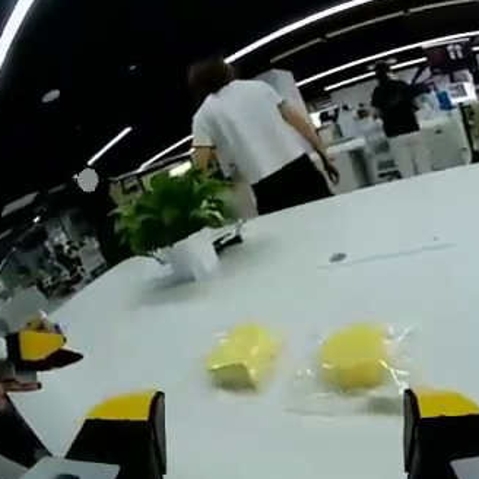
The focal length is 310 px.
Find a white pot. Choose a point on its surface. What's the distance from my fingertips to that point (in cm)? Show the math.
Where the fingertips would meet: at (309, 385), depth ≈ 12.8 cm
White pot: at (192, 257), depth ≈ 86.5 cm
Forward = object depth - fingertip depth = 86.5 - 12.8 = 73.7 cm
Right of the fingertips ≈ -27.6 cm
Down from the fingertips ≈ -6.0 cm
Straight-line distance = √(forward² + right² + down²) = √(73.7² + (-27.6)² + (-6.0)²) = 78.9 cm
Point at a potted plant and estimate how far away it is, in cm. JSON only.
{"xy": [170, 216], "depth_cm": 76.3}
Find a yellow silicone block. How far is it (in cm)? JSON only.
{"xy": [355, 355], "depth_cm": 31.6}
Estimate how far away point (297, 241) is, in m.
0.865
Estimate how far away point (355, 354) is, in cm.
31.7
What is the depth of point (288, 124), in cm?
139.0
